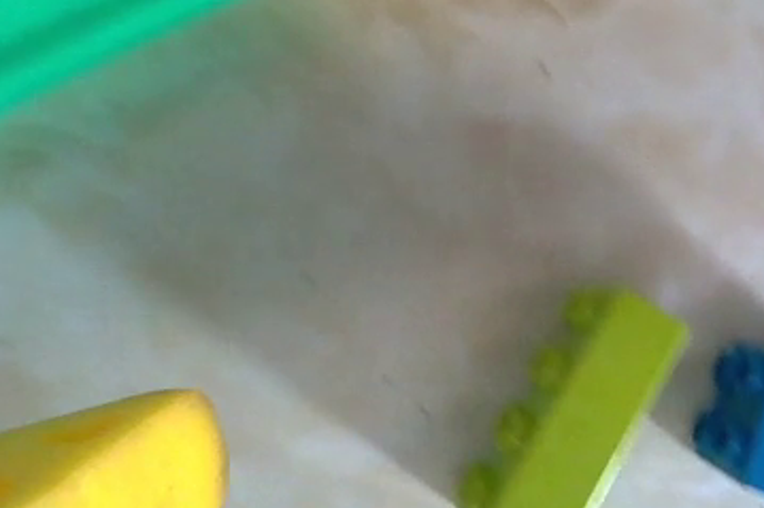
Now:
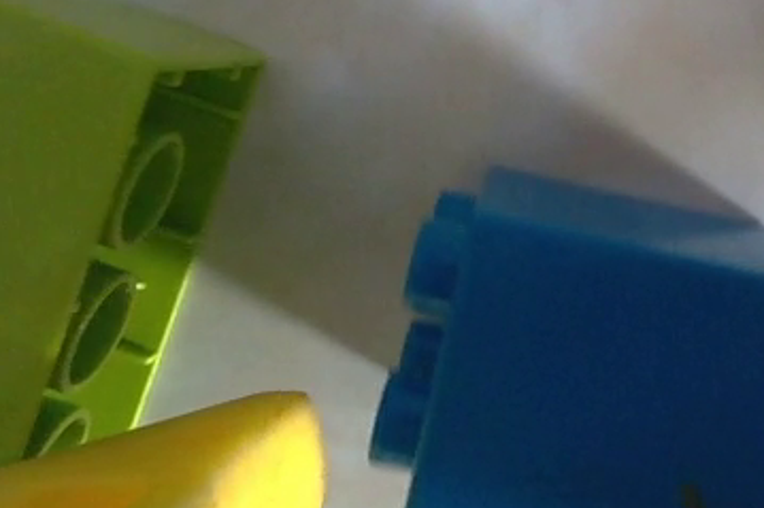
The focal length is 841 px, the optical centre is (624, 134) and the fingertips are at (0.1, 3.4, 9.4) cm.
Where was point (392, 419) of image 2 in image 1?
[714, 435]
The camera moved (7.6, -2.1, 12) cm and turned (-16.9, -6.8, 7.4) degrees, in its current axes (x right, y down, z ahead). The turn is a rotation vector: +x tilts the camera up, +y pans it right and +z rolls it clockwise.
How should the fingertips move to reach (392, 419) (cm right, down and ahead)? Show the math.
In image 1: (714, 435)
Lens distortion: small
Without the rotation = (714, 435) rotated by (16.9, 6.8, -7.4) degrees = (830, 159)
Disparity in x = 830 − 392 = 438 px
Pixels from centre = 830 − 624 = 206 px
Depth = (focal length × move right − pixels from centre × move ahead) ÷ disparity = (841 × 7.6 − 206 × 12) ÷ 438 = (6391.6 − 2472) ÷ 438 = 3919.6 ÷ 438 = 8.9 cm
Right of the camera = (x − centre x) × depth ÷ focal length = (392 − 624) × 8.9 ÷ 841 = -2.5 cm
Down from the camera = (y − centre y) × depth ÷ focal length = (419 − 134) × 8.9 ÷ 841 = 3.0 cm
Offset = (right, down, depth) − fingertips = (-2.5, 3.0, 8.9) − (0.1, 3.4, 9.4) = (-2.6, -0.4, -0.5) cm
Would the fingertips close on that exact spot? maybe
